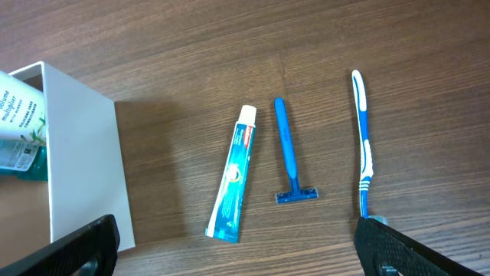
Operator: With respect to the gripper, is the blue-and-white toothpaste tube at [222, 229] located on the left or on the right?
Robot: That's left.
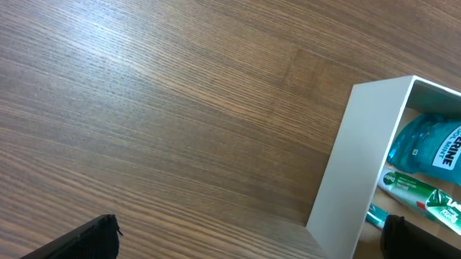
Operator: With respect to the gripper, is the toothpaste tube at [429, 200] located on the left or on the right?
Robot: That's right.
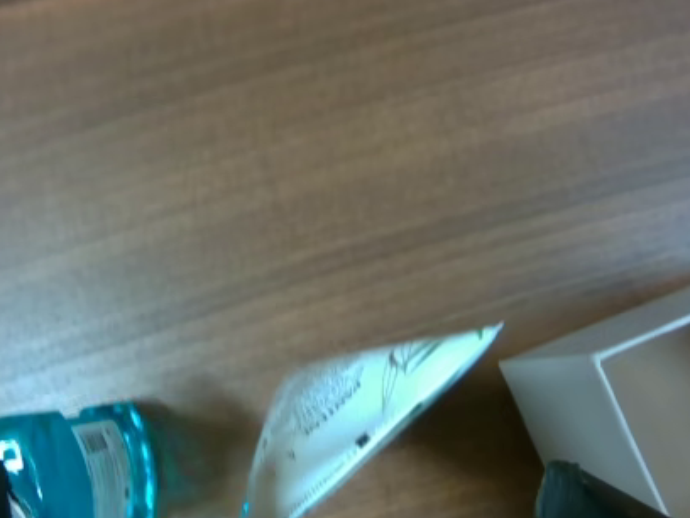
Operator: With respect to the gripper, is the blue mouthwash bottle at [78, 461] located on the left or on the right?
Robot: That's left.
